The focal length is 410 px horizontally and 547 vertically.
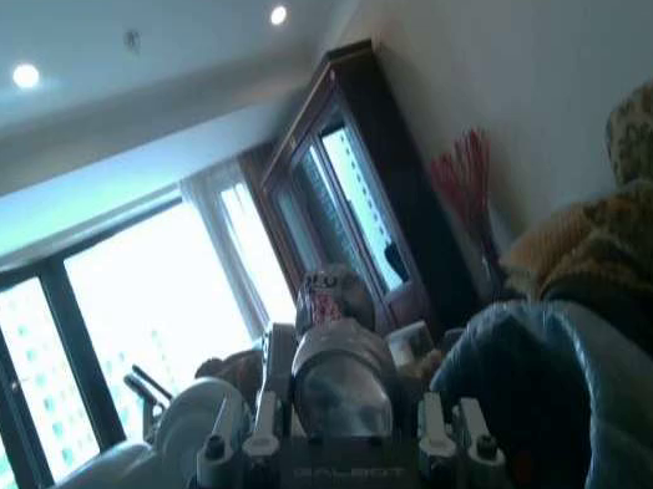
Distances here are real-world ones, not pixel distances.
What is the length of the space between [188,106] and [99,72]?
0.700m

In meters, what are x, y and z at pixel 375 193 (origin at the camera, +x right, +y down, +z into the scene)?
(0.328, -0.255, 2.739)

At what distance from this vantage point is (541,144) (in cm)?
220.0

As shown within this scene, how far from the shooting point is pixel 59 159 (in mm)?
2476

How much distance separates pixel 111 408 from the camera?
3397mm

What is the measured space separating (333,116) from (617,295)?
2.036 m

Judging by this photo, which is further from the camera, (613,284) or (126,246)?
(126,246)

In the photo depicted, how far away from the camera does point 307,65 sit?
11.830 ft

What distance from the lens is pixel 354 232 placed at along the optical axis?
305.3cm

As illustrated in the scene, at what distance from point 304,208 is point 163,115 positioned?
1276 mm

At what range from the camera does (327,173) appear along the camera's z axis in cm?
314.6

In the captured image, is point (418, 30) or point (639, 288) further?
point (418, 30)

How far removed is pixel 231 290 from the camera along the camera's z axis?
156.76 inches

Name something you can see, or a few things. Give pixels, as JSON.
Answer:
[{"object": "small crushed clear bottle", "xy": [340, 370]}]

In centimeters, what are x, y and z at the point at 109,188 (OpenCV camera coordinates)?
(-162.9, -31.4, 298.8)

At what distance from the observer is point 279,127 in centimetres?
403.4

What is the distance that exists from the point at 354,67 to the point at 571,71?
1.312 metres

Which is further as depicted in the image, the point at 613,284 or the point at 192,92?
the point at 192,92
